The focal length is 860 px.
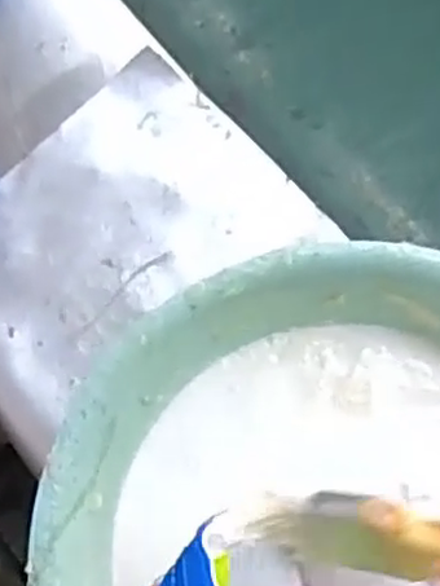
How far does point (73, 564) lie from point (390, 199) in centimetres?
32.3

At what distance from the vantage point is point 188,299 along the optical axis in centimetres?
43.4

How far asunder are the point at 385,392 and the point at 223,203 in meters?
0.175

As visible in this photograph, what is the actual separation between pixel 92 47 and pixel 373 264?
0.284m

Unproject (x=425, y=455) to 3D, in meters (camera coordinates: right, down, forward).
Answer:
(0.112, 0.090, 0.468)

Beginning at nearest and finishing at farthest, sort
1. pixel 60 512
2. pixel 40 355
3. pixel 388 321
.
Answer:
pixel 60 512, pixel 388 321, pixel 40 355

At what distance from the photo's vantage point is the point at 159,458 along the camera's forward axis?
1.561 ft

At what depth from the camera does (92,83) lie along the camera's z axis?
602 mm

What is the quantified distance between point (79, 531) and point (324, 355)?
6.62 inches

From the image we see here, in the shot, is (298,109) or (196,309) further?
(298,109)

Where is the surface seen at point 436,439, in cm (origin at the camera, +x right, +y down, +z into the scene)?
(11.9, 8.1, 47.1)

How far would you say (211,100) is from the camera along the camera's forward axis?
595 millimetres

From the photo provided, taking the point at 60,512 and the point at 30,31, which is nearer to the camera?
the point at 60,512

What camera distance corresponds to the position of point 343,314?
1.531ft

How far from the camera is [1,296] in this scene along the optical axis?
0.561m

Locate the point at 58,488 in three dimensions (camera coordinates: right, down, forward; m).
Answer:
(-0.080, 0.098, 0.416)

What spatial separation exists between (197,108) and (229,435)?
0.771 ft

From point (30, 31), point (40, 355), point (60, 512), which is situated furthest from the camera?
point (30, 31)

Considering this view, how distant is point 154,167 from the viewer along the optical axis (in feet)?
1.919

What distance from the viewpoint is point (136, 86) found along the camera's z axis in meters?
0.600

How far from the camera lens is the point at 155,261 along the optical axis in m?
0.568

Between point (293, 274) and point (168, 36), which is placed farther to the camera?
point (168, 36)

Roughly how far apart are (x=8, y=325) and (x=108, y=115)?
15.8 cm
